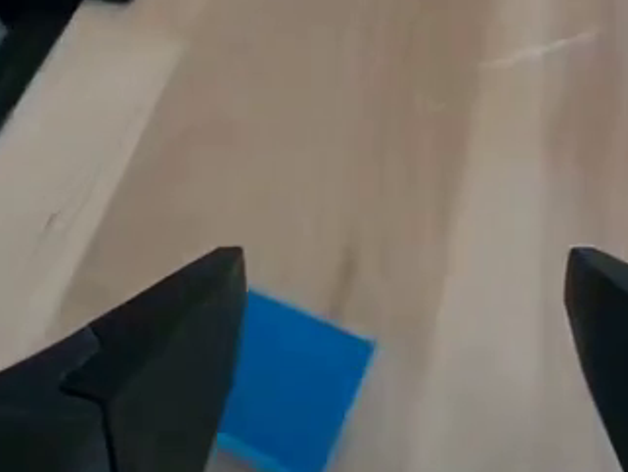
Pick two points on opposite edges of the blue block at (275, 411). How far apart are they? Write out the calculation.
Actual size: about 3.1 cm
Edges: (253, 466), (314, 316)
Size in the image = sqrt((314 - 253)^2 + (466 - 316)^2) = 162 px
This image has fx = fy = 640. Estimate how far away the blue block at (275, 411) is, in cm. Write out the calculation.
Distance = focal length * actual size / size in the image = 640 * 3.1 / 162 = 12.2 cm
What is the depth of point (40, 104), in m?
0.194
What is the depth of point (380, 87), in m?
0.190
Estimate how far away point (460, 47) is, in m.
0.197
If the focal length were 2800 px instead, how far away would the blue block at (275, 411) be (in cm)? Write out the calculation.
Distance = focal length * actual size / size in the image = 2800 * 3.1 / 162 = 53.6 cm
